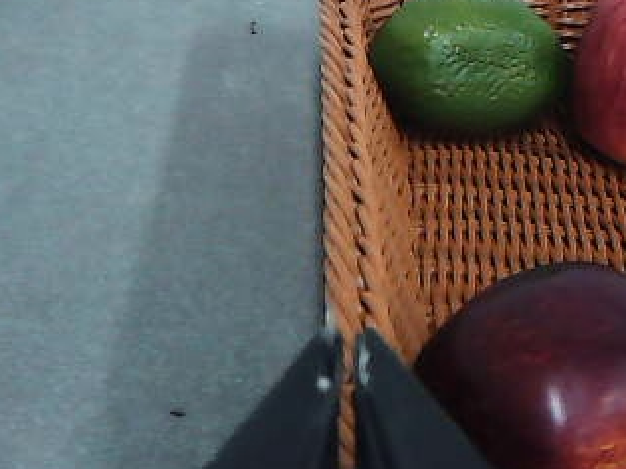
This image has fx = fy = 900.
(1) Looking at this photo, what's the depth of the dark red fruit at column 567, row 384?
Solution: 7.6 inches
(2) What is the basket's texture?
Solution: Woven, with a twisted rim
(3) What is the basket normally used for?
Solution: It is used for holding or carrying things such as food.
(4) If I'm looking through this camera, how far away is the basket at column 343, row 127?
Solution: 10.6 inches
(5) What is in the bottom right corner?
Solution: It is a shiny, dark red round fruit.
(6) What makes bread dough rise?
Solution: Yeast
(7) Please tell me the depth of the green fruit at column 470, row 60 as seen from the camera.
Solution: 13.2 inches
